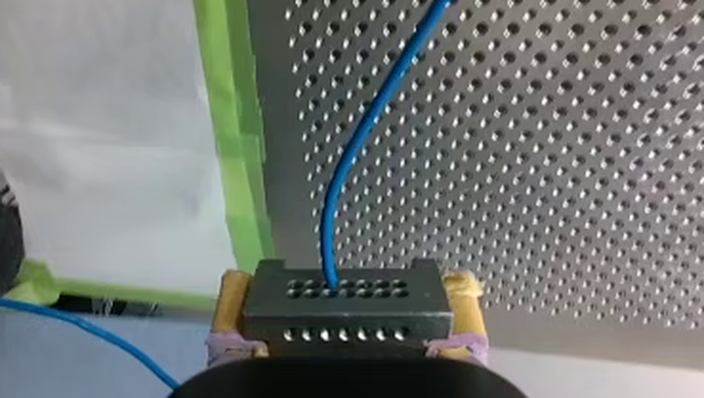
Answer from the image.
Depth reading at the spot at pixel [281, 206]?
Answer: About 51.9 centimetres
Depth reading at the spot at pixel [655, 189]?
Answer: About 43.9 centimetres
Depth reading at the spot at pixel [115, 358]?
Answer: About 68.6 centimetres
Depth reading at the spot at pixel [155, 143]?
Answer: About 50.7 centimetres
Depth reading at the spot at pixel [634, 21]?
Answer: About 36.5 centimetres
Depth reading at the spot at pixel [594, 210]?
Answer: About 46.0 centimetres
Tell me how far into the scene the spot at pixel [292, 58] sits, measured from the camera.
Answer: About 42.2 centimetres
In three-dimensional space, how far apart are the spot at pixel [655, 189] and the spot at pixel [634, 21]?
Answer: About 13.8 centimetres
